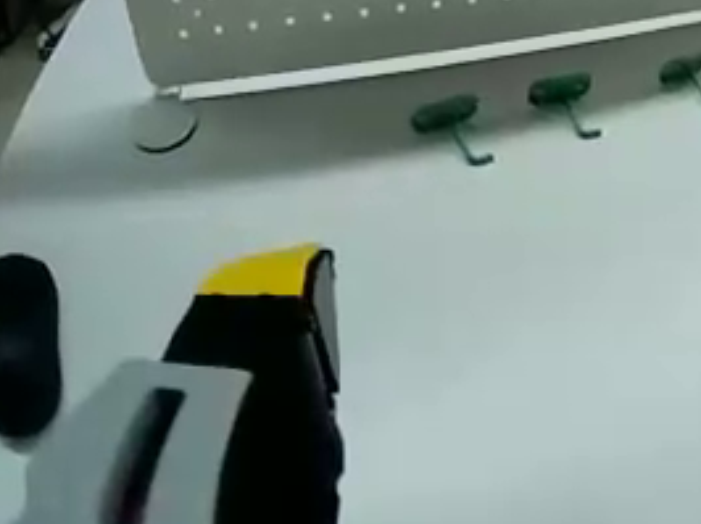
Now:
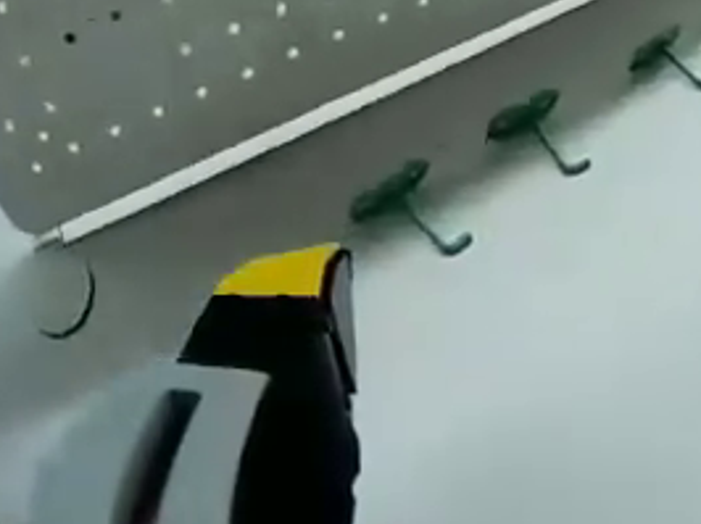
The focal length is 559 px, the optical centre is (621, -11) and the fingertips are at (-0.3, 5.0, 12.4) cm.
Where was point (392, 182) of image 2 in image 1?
[446, 106]
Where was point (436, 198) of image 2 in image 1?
[477, 130]
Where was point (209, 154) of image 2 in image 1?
[314, 66]
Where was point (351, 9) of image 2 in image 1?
out of view
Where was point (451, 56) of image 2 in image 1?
[519, 45]
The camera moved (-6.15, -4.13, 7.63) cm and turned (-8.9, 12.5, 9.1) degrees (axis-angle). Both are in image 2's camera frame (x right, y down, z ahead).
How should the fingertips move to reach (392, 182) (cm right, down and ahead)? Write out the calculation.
In image 1: (446, 106)
Lens distortion: too large to triangulate
Depth ≈ 22.7 cm
Right of the camera ≈ -10.4 cm
Down from the camera ≈ 8.7 cm
From the fingertips = (right, down, depth) - fingertips = (-10.4, 8.7, 22.7) - (-0.3, 5.0, 12.4) = (-10.1, 3.7, 10.3) cm
Would closing now pinch that exact spot? no
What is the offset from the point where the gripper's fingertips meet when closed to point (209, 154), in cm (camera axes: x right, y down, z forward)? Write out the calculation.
In image 1: (314, 66)
Lens distortion: too large to triangulate
Depth ≈ 21.4 cm
Right of the camera ≈ -20.6 cm
Down from the camera ≈ 8.2 cm
From the fingertips = (right, down, depth) - fingertips = (-20.6, 8.2, 21.4) - (-0.3, 5.0, 12.4) = (-20.3, 3.2, 9.0) cm
Would closing now pinch that exact spot? no
